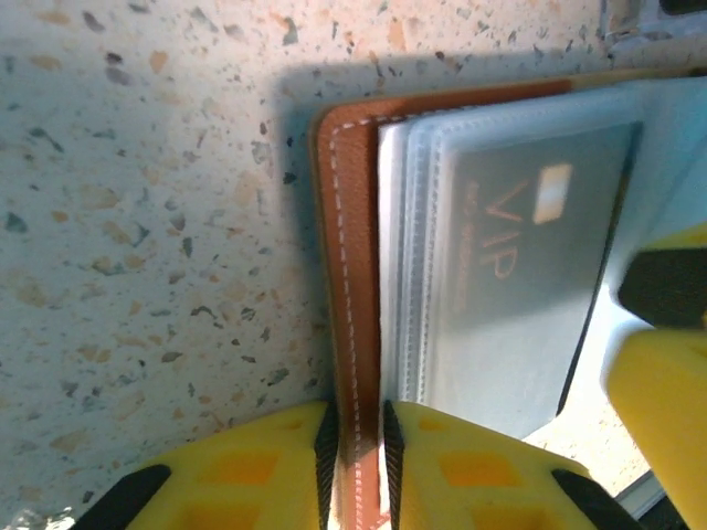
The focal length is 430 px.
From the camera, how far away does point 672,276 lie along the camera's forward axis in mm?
102

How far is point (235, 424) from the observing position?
80 millimetres

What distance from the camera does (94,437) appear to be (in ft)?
0.219

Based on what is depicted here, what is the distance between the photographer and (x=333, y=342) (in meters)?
0.081

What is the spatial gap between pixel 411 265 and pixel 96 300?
0.166 ft

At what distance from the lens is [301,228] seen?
74mm

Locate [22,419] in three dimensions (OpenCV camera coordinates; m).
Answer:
(-0.047, 0.022, 0.060)

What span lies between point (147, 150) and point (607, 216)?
10.2 cm

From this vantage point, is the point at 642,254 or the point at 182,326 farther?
the point at 642,254

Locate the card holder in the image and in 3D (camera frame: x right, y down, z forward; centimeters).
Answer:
(345, 253), at (-0.1, -0.2, 7.3)

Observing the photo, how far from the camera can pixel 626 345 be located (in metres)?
0.078

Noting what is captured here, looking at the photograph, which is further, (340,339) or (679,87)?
(679,87)

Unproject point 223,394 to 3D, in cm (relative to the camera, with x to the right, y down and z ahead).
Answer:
(-2.3, 2.3, 7.7)

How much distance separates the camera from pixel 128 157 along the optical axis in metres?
0.057

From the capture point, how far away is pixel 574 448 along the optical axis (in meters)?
0.176

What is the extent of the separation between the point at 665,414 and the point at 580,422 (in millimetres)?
114

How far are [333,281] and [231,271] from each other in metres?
0.017
